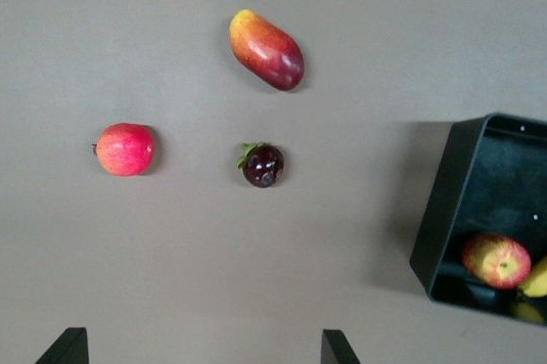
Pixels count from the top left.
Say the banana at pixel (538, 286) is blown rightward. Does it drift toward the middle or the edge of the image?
The edge.
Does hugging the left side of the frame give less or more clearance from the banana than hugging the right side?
More.
